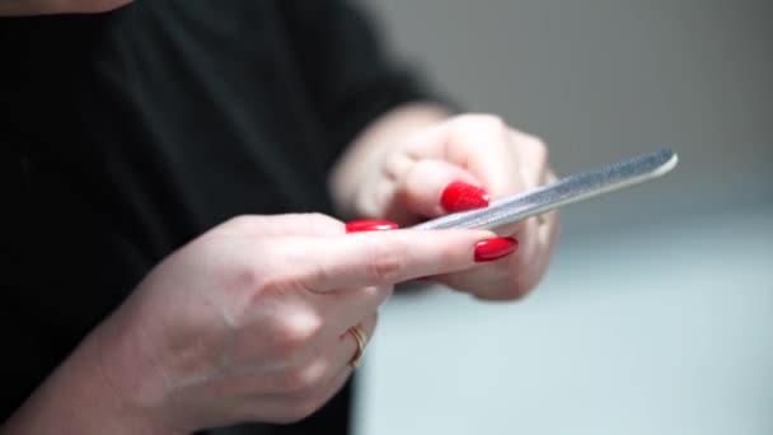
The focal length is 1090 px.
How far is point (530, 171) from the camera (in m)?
0.584
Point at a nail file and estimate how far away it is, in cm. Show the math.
Location: (560, 192)
Edges: (412, 228), (677, 159)
Size in the image = sqrt((677 - 412)**2 + (228 - 159)**2) = 274 px
Physical size ~ 11.5 cm
Distance from the camera = focal length * physical size / size in the image = 1090 * 11.5 / 274 = 45.7 cm
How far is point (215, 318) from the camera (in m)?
0.466
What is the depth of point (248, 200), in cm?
62.6
